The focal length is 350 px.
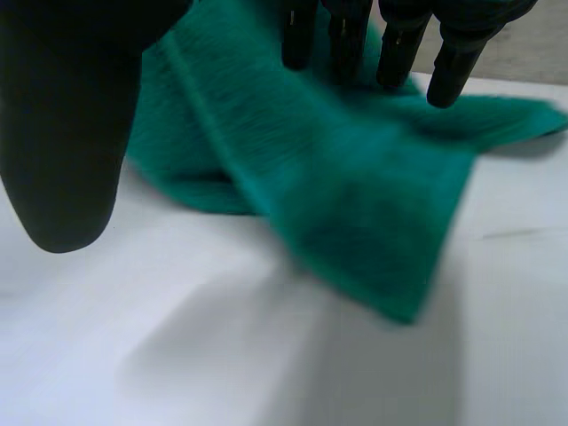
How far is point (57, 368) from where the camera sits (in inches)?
5.94

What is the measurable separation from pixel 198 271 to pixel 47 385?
0.263ft

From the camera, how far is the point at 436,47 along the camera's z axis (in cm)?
60.7

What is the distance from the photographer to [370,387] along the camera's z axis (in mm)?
142

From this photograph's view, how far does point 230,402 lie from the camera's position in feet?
0.458

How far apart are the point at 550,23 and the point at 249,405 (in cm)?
67.5

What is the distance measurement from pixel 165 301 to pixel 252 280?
1.76 inches

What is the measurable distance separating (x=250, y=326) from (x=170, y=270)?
0.056 m

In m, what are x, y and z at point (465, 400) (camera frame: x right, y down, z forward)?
(0.073, 0.076, 0.137)

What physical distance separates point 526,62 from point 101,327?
2.264ft

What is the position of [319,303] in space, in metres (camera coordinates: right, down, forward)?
(0.019, 0.046, 0.172)

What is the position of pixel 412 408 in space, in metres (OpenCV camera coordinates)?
(0.052, 0.078, 0.136)

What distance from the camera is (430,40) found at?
607mm

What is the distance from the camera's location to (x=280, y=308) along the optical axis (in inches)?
6.71

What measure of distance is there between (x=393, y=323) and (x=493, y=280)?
6.1 cm

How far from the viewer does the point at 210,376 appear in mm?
147

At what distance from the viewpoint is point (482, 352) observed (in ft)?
0.494

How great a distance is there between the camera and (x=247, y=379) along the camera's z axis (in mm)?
146
